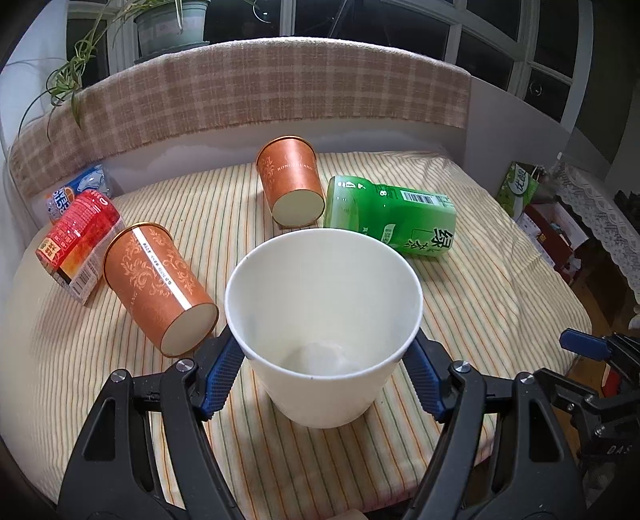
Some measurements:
(1) I'd like to know which is nearer the camera: the white cup at (324, 315) or the green bottle at (395, 217). Reply in plain English.
Solution: The white cup, by the look of it.
(2) How far is pixel (371, 140) from the green bottle at (395, 217)? Use metres. A rough figure will do. Reply in plain English.
Solution: ~0.26 metres
(3) Give the 3D distance separating pixel (249, 451) and the white cup at (324, 315). Use metres. A rough figure will do. Reply in plain English.
Solution: Around 0.10 metres.
(4) Tell me if pixel (462, 221) is beyond 0.62 metres from the camera.
Solution: No
(5) how far away is the orange paper cup at (160, 287) from the checked cloth at (248, 87)
Use metres. A rough figure will do. Reply in plain English.
Solution: roughly 0.29 metres
(6) depth of the checked cloth at (248, 87)
Use metres. A rough figure will do. Reply in plain English.
Solution: Estimated at 0.27 metres.
(7) Distance of pixel (424, 340) from the lens? Use metres. A rough figure will do. Reply in plain English.
Solution: About 0.09 metres.
